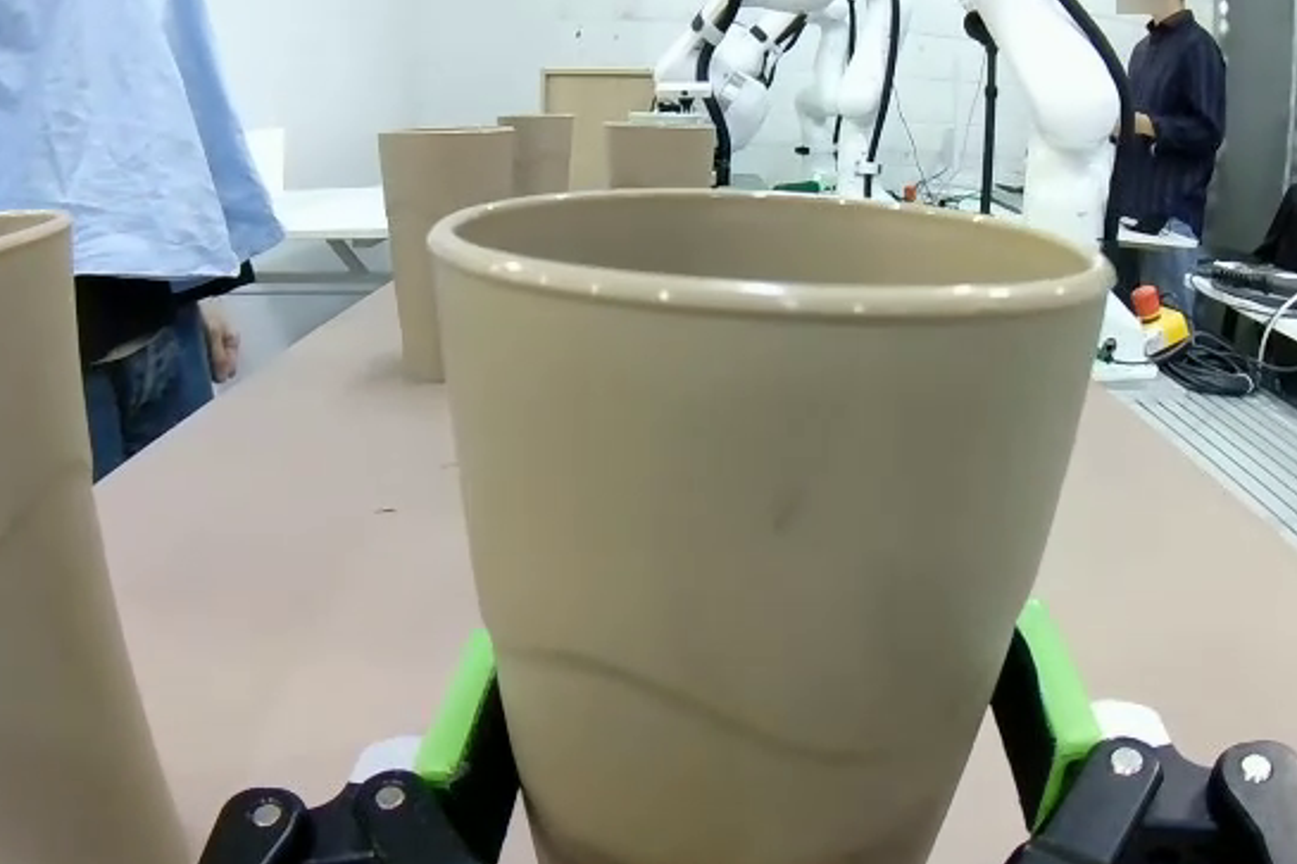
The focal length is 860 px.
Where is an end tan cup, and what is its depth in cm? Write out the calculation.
Location: (646, 153)
Endpoints: (607, 154), (711, 157)
Size in pixels = sqrt((711 - 607)^2 + (157 - 154)^2) = 104 px
Physical size ≈ 7.9 cm
Distance = focal length * physical size / size in pixels = 860 * 7.9 / 104 = 65.3 cm
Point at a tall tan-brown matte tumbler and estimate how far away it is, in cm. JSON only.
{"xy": [36, 789], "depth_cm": 12.4}
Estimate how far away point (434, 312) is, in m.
0.53
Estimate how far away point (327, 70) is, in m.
2.52
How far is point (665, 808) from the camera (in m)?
0.09
